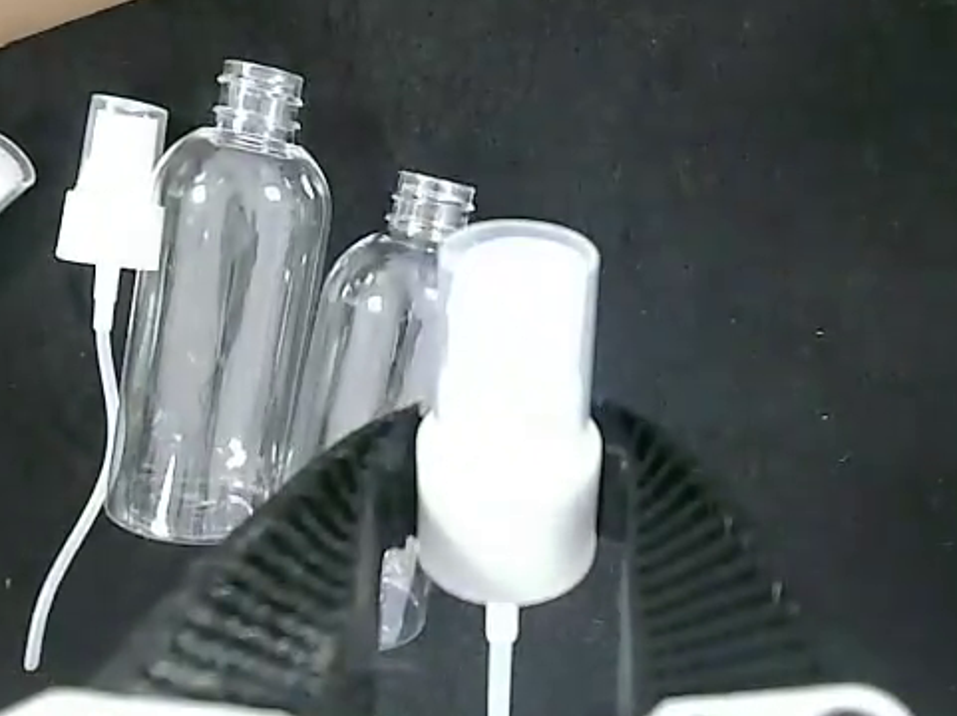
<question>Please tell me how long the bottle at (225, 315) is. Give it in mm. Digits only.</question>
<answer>119</answer>
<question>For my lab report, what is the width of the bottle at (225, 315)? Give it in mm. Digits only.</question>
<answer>46</answer>
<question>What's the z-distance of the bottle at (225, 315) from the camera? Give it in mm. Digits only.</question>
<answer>219</answer>
